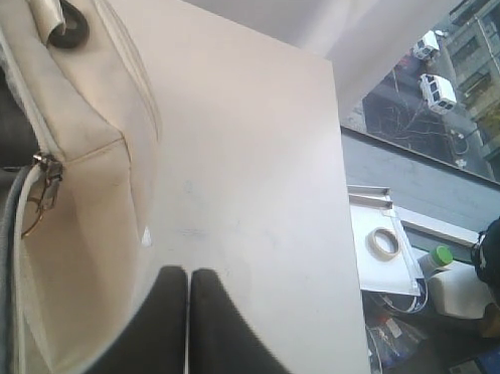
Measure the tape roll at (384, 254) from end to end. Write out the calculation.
True size ≈ 9.5 cm
Opposite edges: (376, 228), (391, 258)
Size in pixels = √((391 - 376)² + (258 - 228)²) = 34 px
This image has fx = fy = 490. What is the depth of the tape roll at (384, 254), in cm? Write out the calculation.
Distance from the camera = focal length · true size / size in pixels = 490 · 9.5 / 34 = 136.9 cm
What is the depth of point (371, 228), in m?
1.497
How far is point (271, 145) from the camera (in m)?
0.601
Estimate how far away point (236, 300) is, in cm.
46.4
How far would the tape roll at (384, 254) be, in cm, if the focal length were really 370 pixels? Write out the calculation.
Distance from the camera = focal length · true size / size in pixels = 370 · 9.5 / 34 = 103.4 cm
